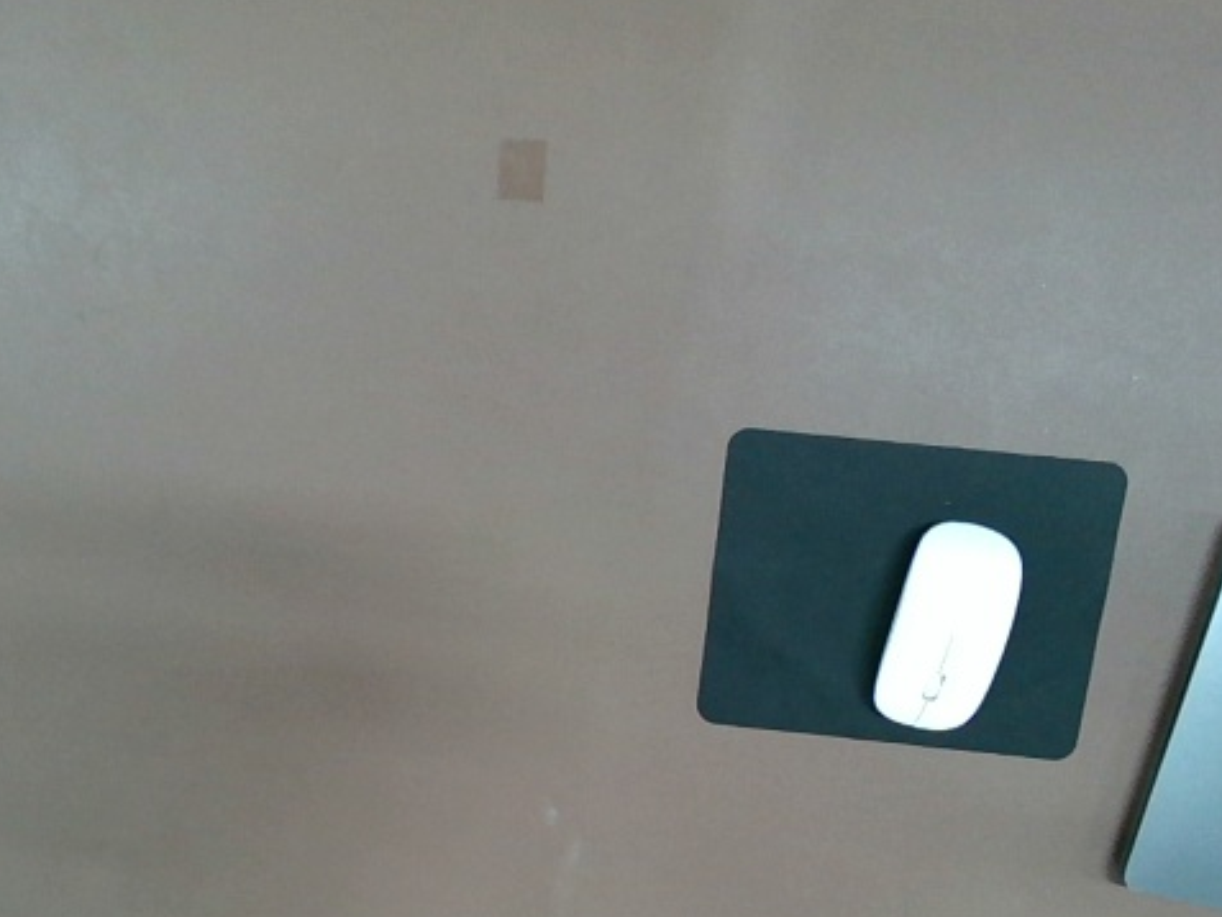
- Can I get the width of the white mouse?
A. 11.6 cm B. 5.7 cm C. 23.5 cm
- B
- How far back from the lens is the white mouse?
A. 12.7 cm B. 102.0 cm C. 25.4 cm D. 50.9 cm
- D
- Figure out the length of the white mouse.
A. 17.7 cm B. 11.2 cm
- B
